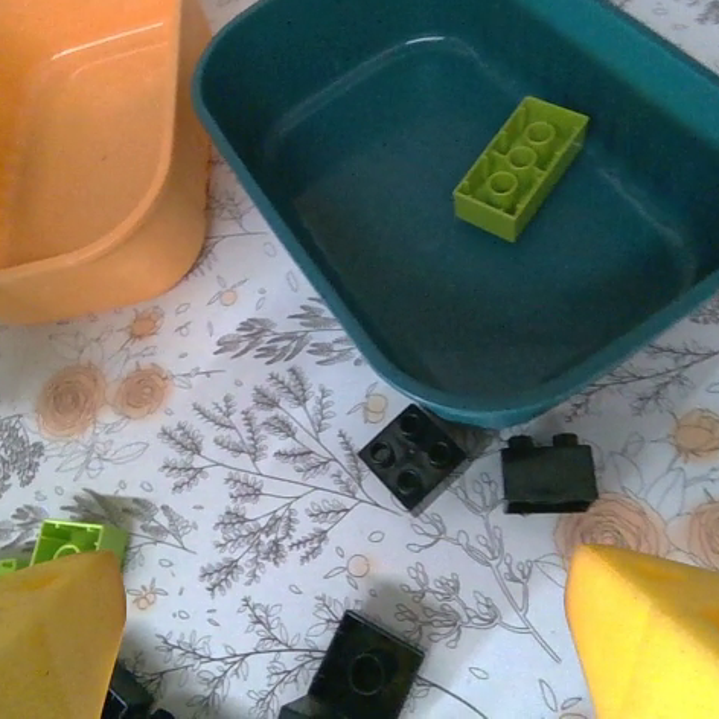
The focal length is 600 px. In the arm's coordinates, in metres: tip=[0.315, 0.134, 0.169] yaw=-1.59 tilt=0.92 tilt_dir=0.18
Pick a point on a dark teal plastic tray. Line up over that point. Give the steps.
Dark teal plastic tray: at (364, 217)
Going straight down, the gripper lands at: (444, 615)
Error right in the picture: about -0.022 m
Error up in the picture: about 0.187 m
Picture right, in the arm's axes = (cos(yaw), sin(yaw)) = (cos(-1.59), sin(-1.59)) = (-0.019, -1.000)
Picture up, in the arm's axes = (-sin(yaw), cos(yaw)) = (1.000, -0.019)
Move = error right * picture right + error up * picture up = -0.022 * (-0.019, -1.000) + 0.187 * (1.000, -0.019) = (0.187, 0.018) m
Goal = tip + move = (0.315, 0.134) + (0.187, 0.018) = (0.502, 0.152) m
Length of the move = sqrt(0.187^2 + 0.018^2) = 0.188 m
Lined up already (within 0.02 m)? 0.188 >= 0.02, so no
